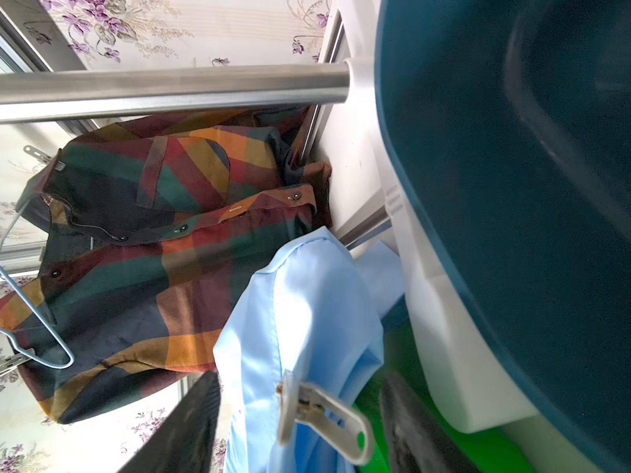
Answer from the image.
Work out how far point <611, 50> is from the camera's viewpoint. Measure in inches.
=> Its depth is about 3.9 in.
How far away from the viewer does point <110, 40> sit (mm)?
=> It's 342 mm away.
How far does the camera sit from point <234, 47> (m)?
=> 0.386 m from the camera.
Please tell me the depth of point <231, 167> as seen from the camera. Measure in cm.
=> Around 40.8 cm.
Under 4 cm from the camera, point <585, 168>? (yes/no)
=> No
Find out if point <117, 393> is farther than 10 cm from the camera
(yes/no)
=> Yes
